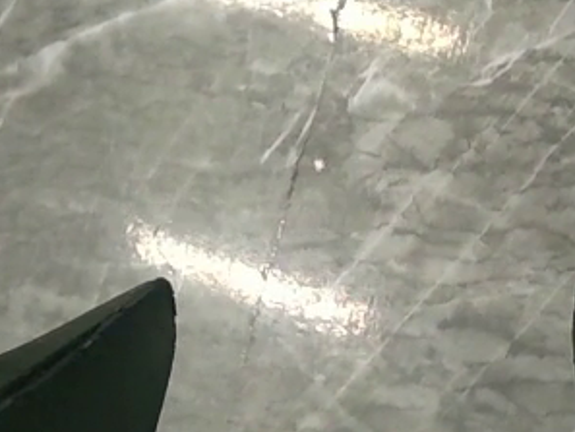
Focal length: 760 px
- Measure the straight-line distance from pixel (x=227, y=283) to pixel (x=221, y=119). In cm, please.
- Roughly 6.5 cm.
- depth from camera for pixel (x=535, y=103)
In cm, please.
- Roughly 26.6 cm.
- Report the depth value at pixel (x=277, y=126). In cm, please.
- Roughly 29.8 cm.
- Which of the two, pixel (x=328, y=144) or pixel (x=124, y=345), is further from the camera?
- Pixel (x=328, y=144).
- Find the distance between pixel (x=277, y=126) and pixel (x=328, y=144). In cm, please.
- Roughly 2.1 cm.
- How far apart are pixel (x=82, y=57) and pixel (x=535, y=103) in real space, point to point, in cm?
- Roughly 18.2 cm.
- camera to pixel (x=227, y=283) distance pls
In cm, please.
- Roughly 31.1 cm.
